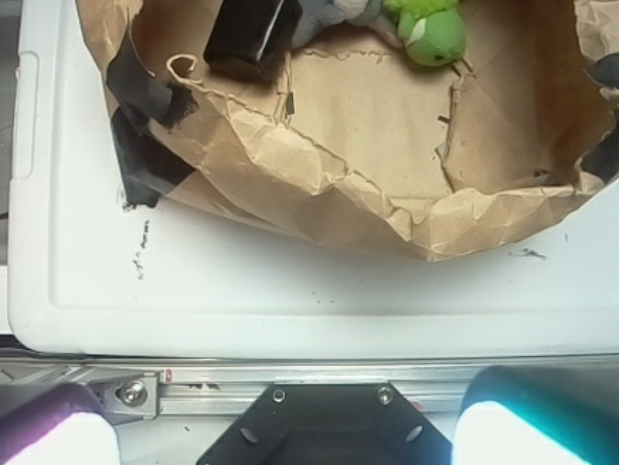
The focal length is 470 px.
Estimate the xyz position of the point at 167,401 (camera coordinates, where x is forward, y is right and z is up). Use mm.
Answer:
(274, -85, -103)

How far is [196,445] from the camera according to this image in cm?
27.2

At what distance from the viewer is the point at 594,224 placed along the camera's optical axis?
29.3 cm

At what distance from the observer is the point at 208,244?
0.928ft

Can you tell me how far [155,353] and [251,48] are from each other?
18.7cm

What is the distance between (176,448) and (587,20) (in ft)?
1.002

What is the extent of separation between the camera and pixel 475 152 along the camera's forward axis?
29.5 centimetres

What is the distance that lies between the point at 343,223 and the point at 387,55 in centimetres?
16.4

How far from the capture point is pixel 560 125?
28.9 centimetres

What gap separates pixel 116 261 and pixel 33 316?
0.064 metres

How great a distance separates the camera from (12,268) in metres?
0.274

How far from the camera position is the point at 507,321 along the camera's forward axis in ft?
0.934

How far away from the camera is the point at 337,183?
16.8 centimetres

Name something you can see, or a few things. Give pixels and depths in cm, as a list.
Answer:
- metal rail [221,403]: 27.5 cm
- paper nest [306,167]: 16.8 cm
- white board [334,282]: 28.3 cm
- box [251,31]: 26.0 cm

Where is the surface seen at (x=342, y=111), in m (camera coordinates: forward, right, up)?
(0.295, 0.021, 0.075)
